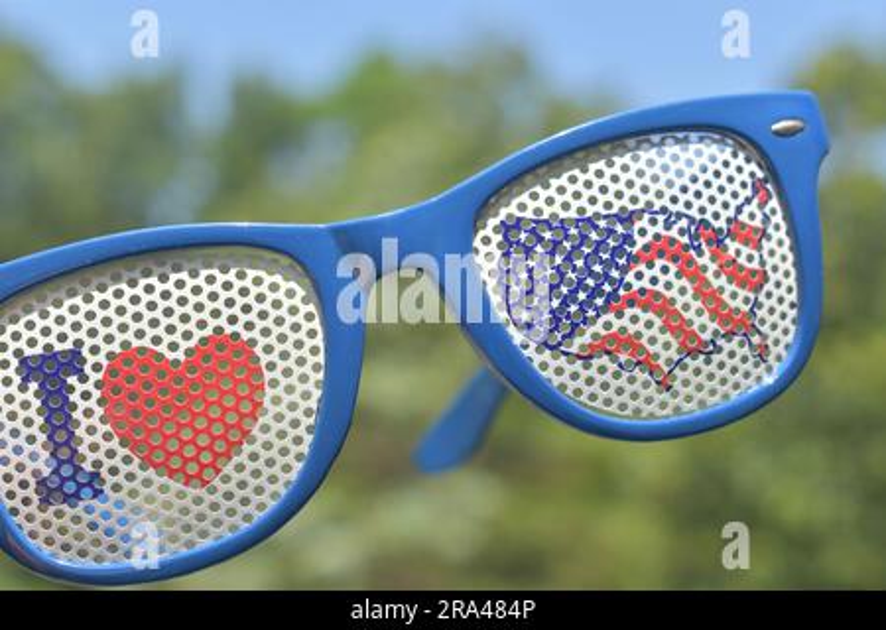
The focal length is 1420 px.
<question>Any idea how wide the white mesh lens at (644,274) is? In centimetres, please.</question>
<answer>Approximately 5.1 cm</answer>
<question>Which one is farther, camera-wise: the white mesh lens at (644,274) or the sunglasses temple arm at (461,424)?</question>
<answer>The sunglasses temple arm</answer>
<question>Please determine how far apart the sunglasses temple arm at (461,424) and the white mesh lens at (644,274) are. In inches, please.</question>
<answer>Approximately 2.7 in</answer>
